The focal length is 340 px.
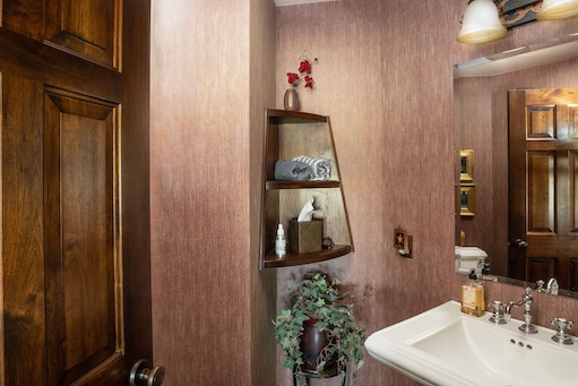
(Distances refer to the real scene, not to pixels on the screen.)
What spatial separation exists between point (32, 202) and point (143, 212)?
312 mm

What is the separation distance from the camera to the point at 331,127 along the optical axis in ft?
5.91

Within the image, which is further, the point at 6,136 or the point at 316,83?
the point at 316,83

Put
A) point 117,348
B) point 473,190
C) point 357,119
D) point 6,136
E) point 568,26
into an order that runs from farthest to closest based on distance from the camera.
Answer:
1. point 357,119
2. point 473,190
3. point 568,26
4. point 117,348
5. point 6,136

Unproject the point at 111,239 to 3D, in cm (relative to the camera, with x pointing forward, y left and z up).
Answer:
(81, 43, -11)

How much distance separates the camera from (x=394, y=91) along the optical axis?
167 centimetres

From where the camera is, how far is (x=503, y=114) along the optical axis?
133 cm

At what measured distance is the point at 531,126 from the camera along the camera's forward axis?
4.12 feet

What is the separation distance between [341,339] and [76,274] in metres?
1.18

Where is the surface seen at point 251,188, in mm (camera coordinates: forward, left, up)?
(1322, 147, 20)

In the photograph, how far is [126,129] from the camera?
0.84 m

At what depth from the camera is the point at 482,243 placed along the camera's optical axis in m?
1.41

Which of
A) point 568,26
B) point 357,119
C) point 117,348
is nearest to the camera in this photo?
point 117,348

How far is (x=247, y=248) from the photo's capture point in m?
1.30

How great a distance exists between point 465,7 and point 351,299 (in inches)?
57.9

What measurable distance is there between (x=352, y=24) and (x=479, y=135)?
87cm

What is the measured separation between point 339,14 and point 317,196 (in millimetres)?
978

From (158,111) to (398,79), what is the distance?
113 centimetres

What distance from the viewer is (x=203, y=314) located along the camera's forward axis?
4.38 feet

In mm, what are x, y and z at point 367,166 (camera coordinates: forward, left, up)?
(1790, -411, 141)

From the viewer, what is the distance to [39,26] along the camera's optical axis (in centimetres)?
62

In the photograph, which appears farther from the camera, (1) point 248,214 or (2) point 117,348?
(1) point 248,214

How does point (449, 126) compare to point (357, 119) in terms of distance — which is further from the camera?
point (357, 119)
